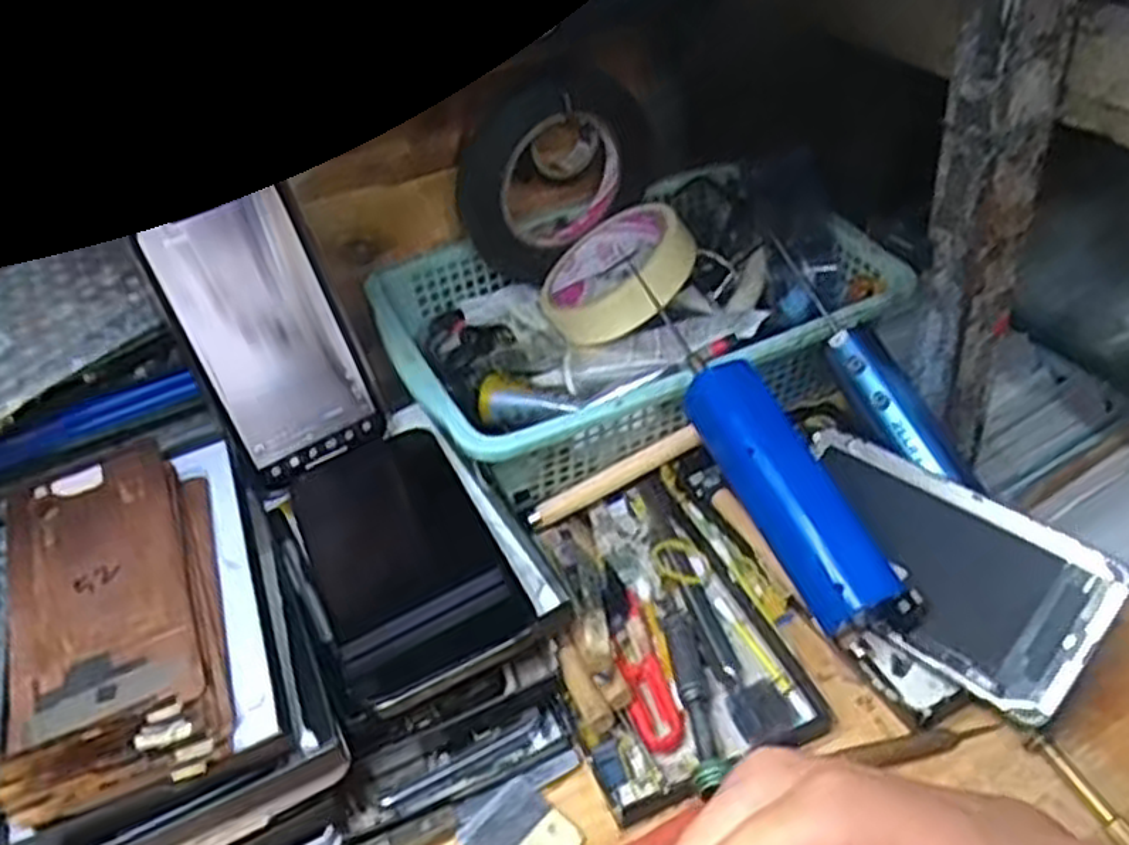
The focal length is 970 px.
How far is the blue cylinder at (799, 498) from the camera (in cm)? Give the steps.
Edge pixels: (703, 368), (870, 617)
Actual size: about 13.6 cm
Apparent size = sqrt((870 - 703)^2 + (617 - 368)^2) = 300 px
Distance from the camera = focal length * actual size / apparent size = 970 * 13.6 / 300 = 44.0 cm
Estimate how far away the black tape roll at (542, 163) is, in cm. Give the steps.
Edge pixels: (468, 237), (633, 97)
Actual size: about 13.0 cm
Apparent size = sqrt((633 - 468)^2 + (237 - 97)^2) = 216 px
Distance from the camera = focal length * actual size / apparent size = 970 * 13.0 / 216 = 58.4 cm
